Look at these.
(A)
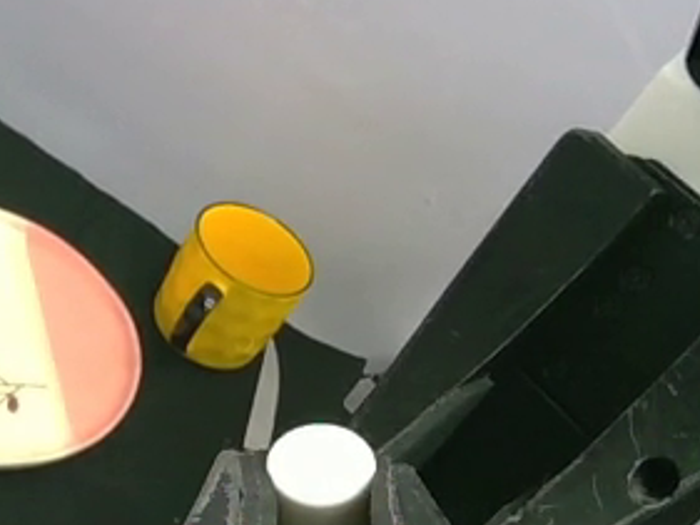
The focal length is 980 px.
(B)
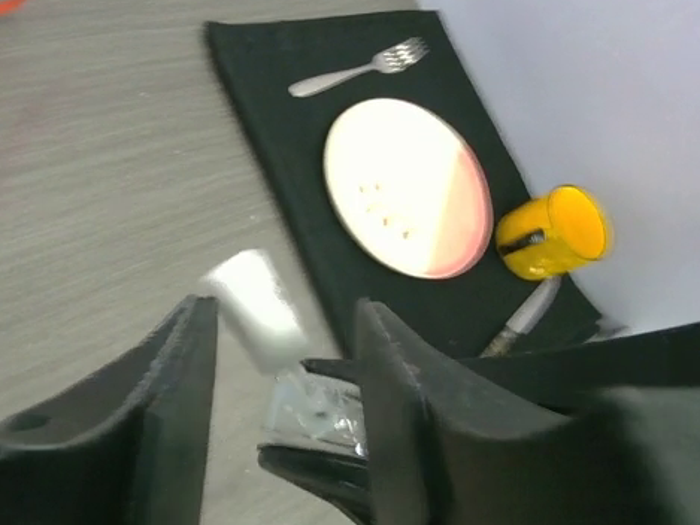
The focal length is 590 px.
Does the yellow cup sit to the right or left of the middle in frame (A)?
Left.
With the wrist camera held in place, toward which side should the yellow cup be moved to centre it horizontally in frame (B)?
Left.
